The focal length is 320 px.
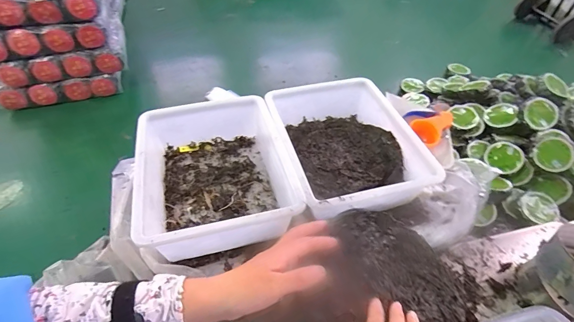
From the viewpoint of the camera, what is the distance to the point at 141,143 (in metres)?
0.655

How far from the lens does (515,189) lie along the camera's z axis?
157.3 cm

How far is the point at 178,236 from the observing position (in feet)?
1.653

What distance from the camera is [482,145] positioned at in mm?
1744

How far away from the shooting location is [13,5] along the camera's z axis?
1.764 metres

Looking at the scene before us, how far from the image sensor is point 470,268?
808mm

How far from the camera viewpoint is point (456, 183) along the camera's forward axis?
29.02 inches

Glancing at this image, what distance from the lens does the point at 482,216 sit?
155.2 cm

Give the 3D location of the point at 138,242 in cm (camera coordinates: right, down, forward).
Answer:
(-22.5, 12.4, 49.2)

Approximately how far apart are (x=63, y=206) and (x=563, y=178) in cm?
245.8

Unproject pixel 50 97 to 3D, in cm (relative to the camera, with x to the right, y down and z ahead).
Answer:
(-156.8, -41.9, 215.8)

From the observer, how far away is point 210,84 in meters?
2.612

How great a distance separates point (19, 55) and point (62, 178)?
79.7cm

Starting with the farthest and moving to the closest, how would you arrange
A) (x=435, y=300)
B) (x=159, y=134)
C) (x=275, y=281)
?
(x=159, y=134) → (x=435, y=300) → (x=275, y=281)

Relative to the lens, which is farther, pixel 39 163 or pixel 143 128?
pixel 39 163

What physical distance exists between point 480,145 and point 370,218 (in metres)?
1.606

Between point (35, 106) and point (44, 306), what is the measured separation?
2.426 metres

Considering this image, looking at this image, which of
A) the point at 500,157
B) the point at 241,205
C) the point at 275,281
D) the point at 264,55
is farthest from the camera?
the point at 264,55

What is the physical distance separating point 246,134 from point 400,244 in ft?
1.641

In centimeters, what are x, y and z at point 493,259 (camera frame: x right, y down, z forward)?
(52.5, 25.0, 82.5)

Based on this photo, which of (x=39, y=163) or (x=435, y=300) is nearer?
(x=435, y=300)

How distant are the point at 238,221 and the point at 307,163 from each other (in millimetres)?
258

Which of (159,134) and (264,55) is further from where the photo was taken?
(264,55)
